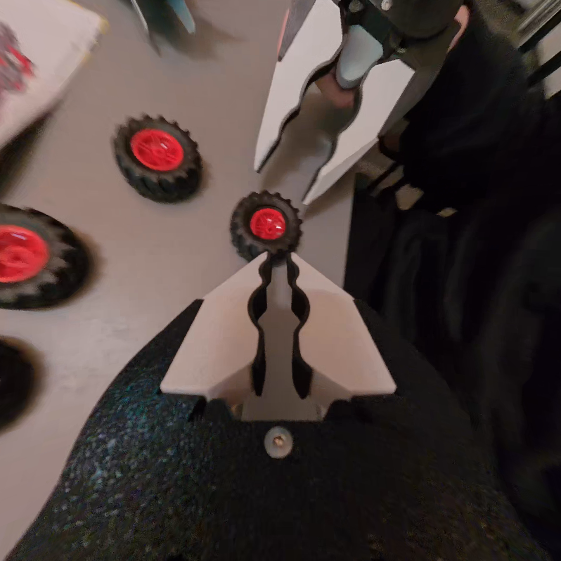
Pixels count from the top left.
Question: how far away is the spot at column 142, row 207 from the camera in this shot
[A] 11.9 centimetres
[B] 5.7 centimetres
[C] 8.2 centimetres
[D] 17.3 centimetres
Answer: [D] 17.3 centimetres

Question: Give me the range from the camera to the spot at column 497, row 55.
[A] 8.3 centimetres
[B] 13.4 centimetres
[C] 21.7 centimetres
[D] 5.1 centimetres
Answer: [C] 21.7 centimetres

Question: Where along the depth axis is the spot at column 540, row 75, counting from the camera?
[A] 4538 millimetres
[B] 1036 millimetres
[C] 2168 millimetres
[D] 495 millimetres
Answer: [D] 495 millimetres

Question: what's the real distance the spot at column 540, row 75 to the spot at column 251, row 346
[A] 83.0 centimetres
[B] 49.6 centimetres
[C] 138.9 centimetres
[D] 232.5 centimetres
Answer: [A] 83.0 centimetres

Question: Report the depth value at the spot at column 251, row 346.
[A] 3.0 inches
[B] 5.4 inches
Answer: [A] 3.0 inches

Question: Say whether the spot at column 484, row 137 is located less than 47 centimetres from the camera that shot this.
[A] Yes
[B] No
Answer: [A] Yes

